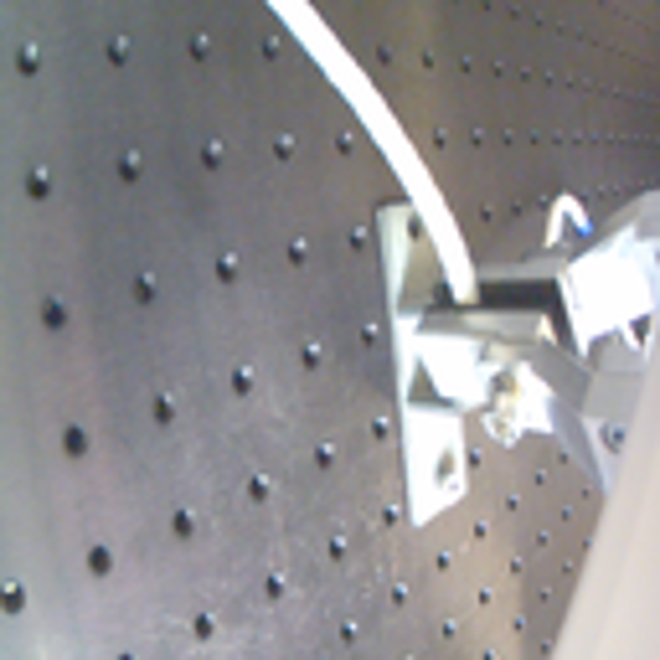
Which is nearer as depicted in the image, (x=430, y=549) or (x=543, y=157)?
(x=430, y=549)

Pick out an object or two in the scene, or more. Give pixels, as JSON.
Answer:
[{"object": "clip", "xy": [425, 363]}, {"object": "cable", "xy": [389, 141]}]

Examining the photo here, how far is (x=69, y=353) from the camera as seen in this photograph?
12.6 cm

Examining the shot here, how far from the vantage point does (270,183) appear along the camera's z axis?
16.2 cm

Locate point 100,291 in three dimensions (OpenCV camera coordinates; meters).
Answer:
(-0.057, -0.008, 0.131)

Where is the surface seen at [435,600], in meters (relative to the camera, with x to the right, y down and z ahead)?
(0.043, 0.079, 0.205)

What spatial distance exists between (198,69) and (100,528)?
98 millimetres

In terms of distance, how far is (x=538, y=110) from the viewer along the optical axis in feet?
0.84

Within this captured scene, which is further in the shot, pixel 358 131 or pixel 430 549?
pixel 430 549

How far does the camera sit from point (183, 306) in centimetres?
14.5

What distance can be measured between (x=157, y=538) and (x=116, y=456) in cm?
2.1

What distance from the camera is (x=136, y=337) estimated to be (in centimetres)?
13.7

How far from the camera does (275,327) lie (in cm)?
16.2

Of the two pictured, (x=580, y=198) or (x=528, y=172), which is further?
(x=580, y=198)

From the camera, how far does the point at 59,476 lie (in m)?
0.12

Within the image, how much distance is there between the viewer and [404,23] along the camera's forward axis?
198mm

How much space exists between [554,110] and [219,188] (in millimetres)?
198

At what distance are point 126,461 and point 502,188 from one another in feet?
0.59
